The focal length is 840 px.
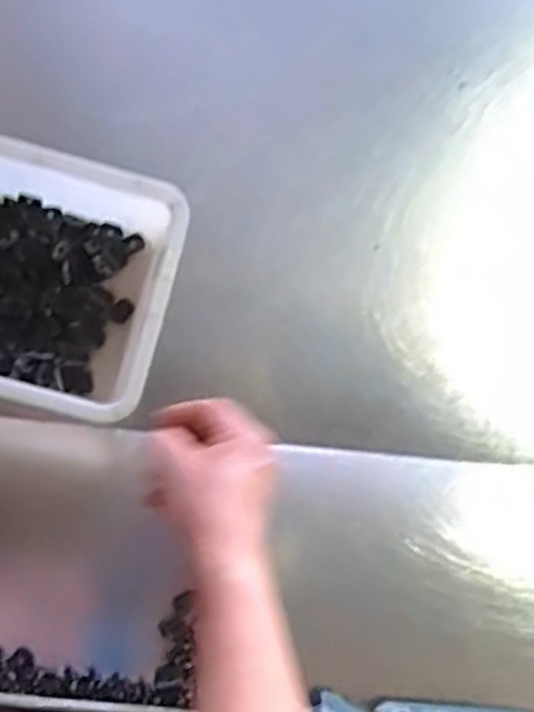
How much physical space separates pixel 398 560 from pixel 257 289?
242 millimetres

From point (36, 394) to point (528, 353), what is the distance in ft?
1.307

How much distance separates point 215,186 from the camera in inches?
28.46

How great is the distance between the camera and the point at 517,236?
739mm

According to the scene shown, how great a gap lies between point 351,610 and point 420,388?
0.599 ft

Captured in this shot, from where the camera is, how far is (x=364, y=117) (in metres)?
0.736

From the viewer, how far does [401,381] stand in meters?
0.683

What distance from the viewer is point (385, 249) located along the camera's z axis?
71.1cm

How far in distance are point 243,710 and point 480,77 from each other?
0.580 meters

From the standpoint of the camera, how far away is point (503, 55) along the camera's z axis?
774mm

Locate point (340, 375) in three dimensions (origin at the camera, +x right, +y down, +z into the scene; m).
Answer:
(0.055, 0.017, 0.678)

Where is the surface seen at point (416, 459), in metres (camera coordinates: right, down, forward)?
(0.113, 0.082, 0.667)

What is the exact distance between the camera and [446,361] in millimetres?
693

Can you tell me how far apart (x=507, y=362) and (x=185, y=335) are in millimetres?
260

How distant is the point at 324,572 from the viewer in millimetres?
660

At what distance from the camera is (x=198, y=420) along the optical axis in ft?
1.738

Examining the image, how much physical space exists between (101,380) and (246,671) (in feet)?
0.946

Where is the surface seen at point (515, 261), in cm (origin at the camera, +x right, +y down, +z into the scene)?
(20.1, -7.6, 73.3)
